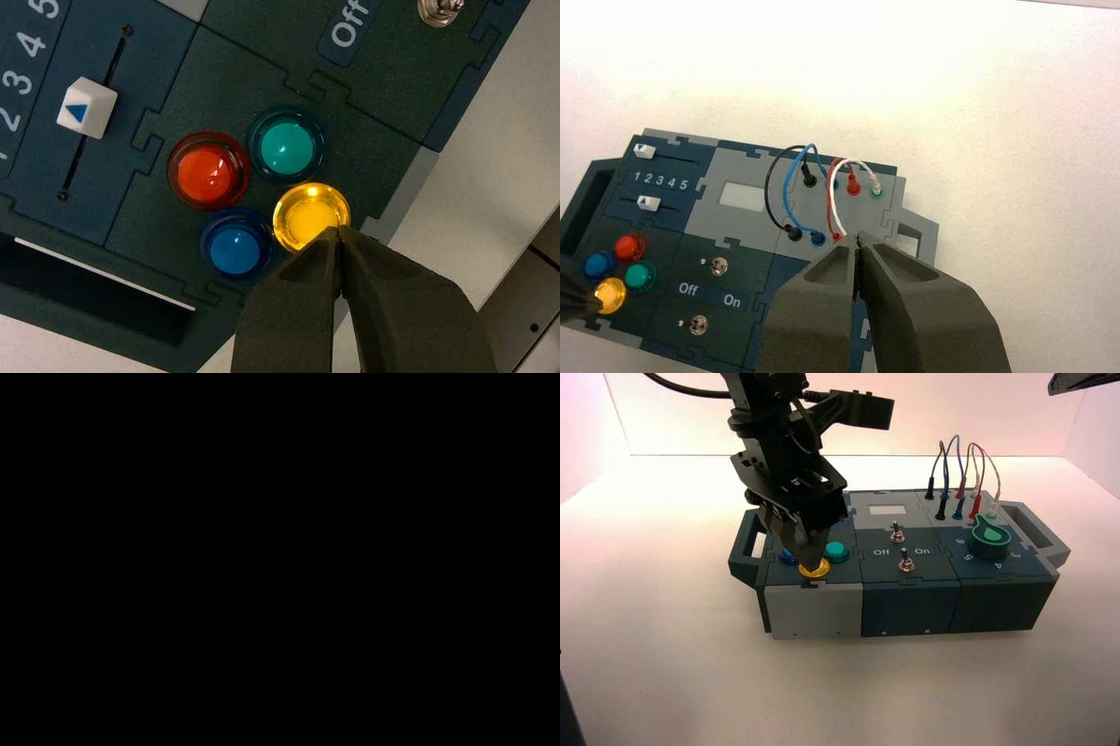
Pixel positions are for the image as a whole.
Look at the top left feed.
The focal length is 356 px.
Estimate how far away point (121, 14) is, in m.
0.127
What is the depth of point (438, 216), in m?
0.252
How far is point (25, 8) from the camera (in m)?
0.124
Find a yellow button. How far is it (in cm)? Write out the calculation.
Pixel: (311, 214)
Edges: (273, 230), (342, 195)
Span in the image = sqrt((342 - 273)^2 + (230 - 195)^2) = 77 px
Actual span: about 3.2 cm
Distance from the camera = focal length * actual span / span in the image = 356 * 3.2 / 77 = 14.8 cm
